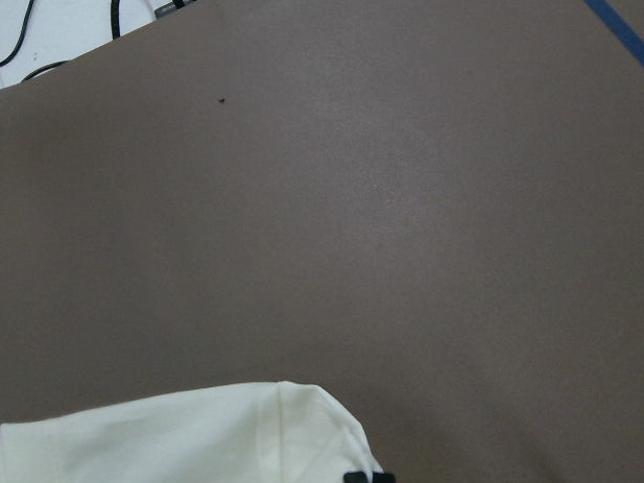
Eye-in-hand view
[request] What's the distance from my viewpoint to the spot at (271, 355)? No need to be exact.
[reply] Maybe 23 centimetres.
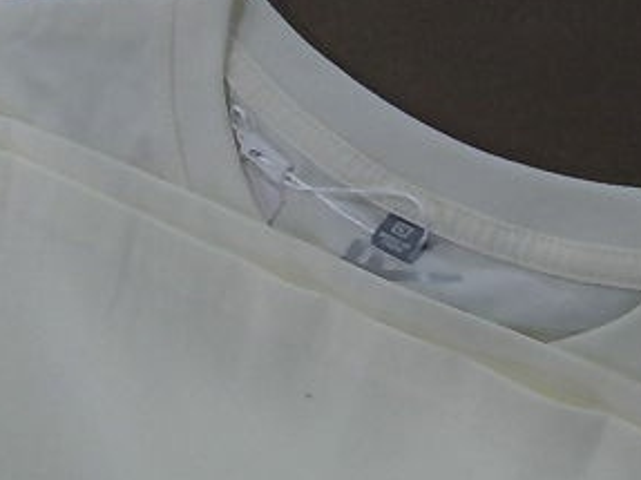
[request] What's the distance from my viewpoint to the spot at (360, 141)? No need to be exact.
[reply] Maybe 32 centimetres.
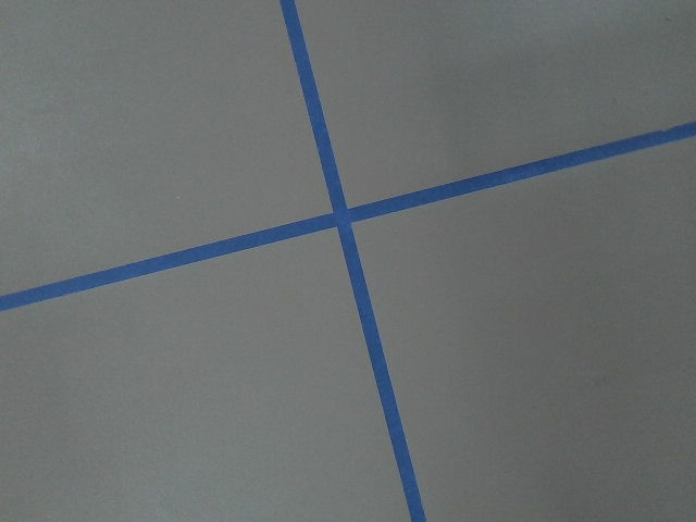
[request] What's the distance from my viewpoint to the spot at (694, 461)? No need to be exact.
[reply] Maybe 35 centimetres.
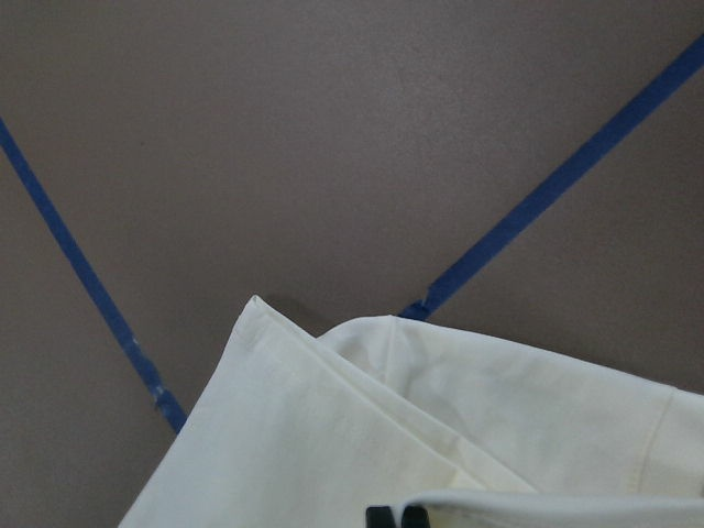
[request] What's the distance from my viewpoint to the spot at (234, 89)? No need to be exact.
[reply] Maybe 29 centimetres.
